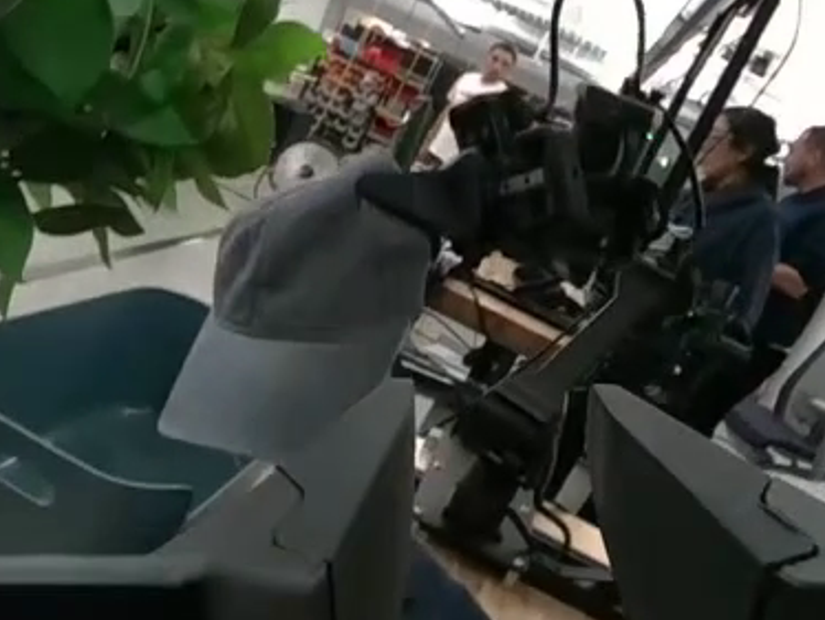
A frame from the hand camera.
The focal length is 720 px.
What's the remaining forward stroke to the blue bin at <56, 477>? 239 millimeters.
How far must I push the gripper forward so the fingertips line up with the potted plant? 82 millimeters.
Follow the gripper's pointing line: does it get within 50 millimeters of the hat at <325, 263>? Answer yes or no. No.
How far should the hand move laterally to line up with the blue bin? 231 millimeters to the left.
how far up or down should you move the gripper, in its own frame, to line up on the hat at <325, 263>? 72 millimeters down.
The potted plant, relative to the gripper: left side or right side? Left.
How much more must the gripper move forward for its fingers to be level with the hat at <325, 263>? 309 millimeters.
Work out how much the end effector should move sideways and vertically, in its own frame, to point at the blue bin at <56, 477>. 231 millimeters to the left, 175 millimeters down.
